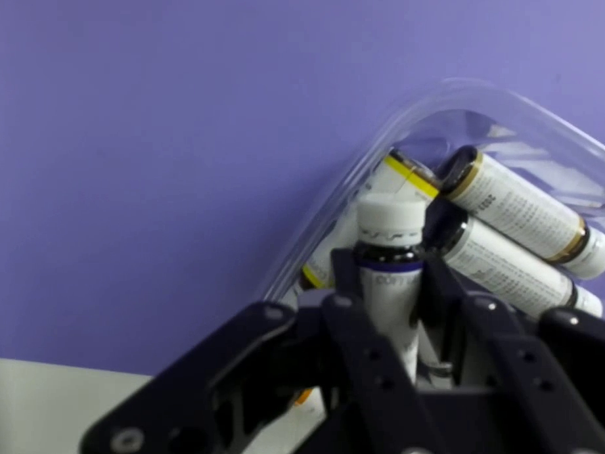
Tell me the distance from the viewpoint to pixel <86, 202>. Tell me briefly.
The distance between the lens and pixel <86, 202> is 22.5 cm.
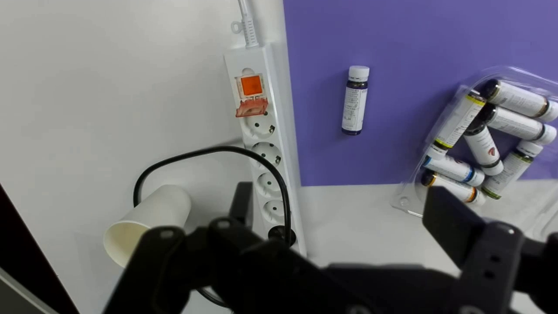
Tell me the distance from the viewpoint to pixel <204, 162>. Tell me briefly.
The distance between the lens and pixel <204, 162> is 45.6 cm.
